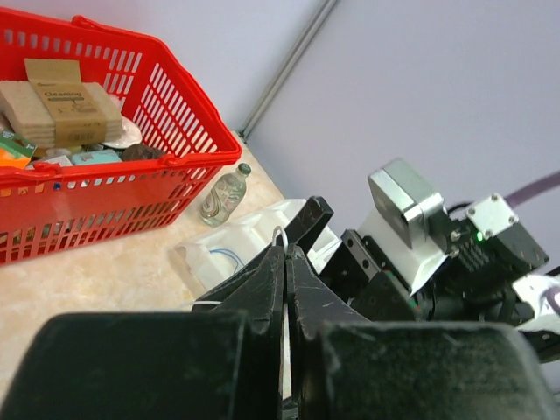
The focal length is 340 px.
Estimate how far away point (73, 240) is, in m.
0.54
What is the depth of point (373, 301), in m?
0.21
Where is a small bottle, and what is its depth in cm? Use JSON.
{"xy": [226, 194], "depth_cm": 69.8}
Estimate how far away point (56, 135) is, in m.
0.52
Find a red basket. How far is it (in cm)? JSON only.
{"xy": [57, 209], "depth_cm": 43.5}
